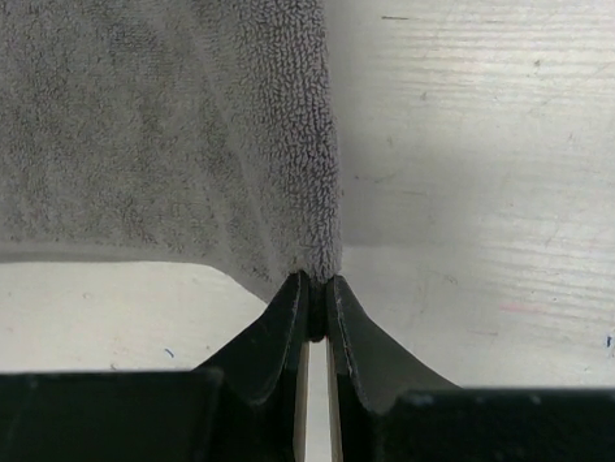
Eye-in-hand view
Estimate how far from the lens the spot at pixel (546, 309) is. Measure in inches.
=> 8 inches
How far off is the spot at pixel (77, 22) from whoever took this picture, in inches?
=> 8 inches
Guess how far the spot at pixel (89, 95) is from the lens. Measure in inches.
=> 8 inches
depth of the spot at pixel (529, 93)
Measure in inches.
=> 7 inches
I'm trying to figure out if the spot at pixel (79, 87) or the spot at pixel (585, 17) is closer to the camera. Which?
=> the spot at pixel (585, 17)
